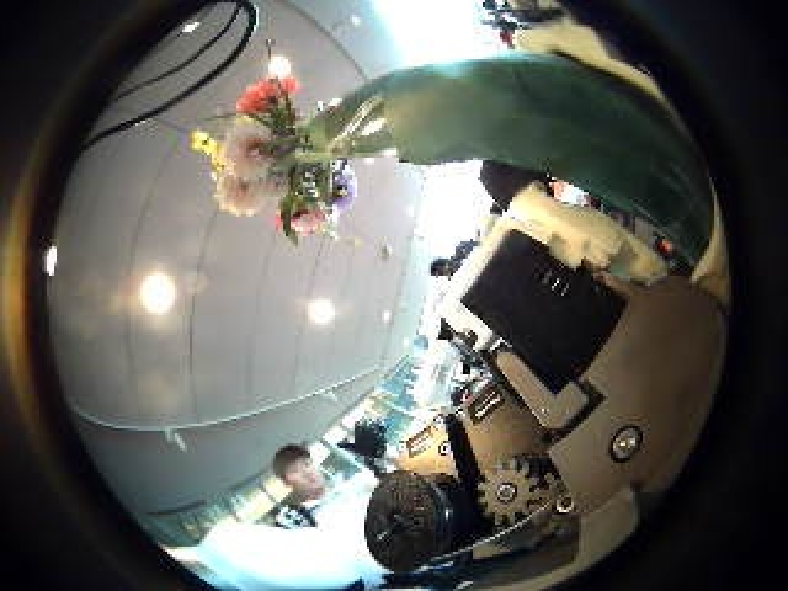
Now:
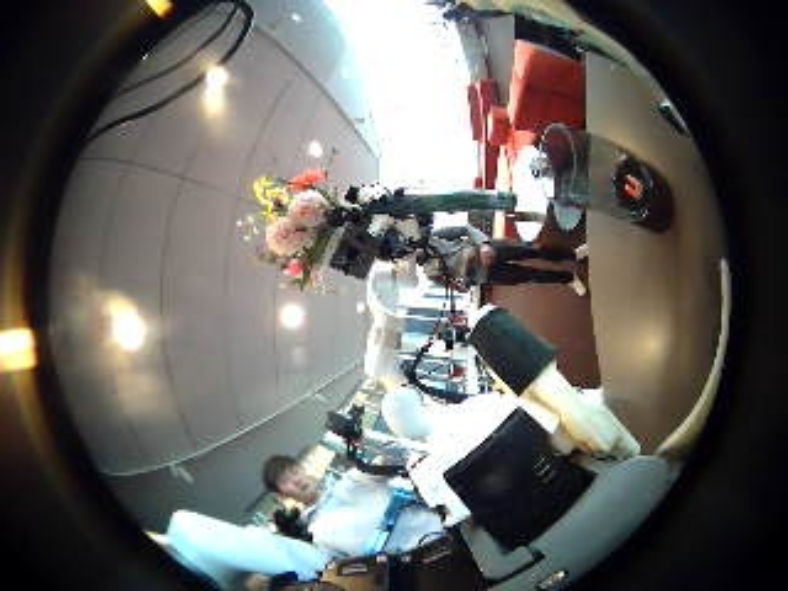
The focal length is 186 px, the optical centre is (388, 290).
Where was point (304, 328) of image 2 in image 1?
[331, 325]
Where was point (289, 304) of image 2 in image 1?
[321, 299]
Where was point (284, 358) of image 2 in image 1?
[306, 349]
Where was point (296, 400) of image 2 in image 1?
[310, 393]
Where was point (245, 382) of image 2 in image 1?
[264, 366]
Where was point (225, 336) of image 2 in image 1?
[255, 318]
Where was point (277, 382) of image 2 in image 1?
[295, 372]
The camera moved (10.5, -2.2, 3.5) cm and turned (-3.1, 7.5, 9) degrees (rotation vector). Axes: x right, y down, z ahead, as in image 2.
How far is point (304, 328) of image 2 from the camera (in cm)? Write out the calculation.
In image 1: (331, 325)
Lens distortion: small
With the camera's turn undone = (331, 325) rotated by (3.1, -7.5, -9) degrees = (310, 327)
Shift in x = 310 - 304 = 6 px, too small to triangulate
Depth by eye: about 231.9 cm
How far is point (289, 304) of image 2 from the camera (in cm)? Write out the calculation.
In image 1: (321, 299)
Lens distortion: small
With the camera's turn undone = (321, 299) rotated by (3.1, -7.5, -9) degrees = (294, 302)
Shift in x = 294 - 289 = 5 px, too small to triangulate
Depth by eye: about 206.0 cm
